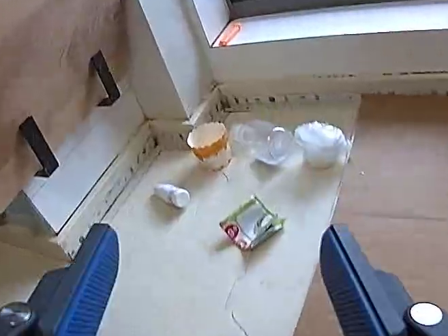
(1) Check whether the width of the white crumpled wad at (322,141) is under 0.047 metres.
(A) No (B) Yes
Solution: A
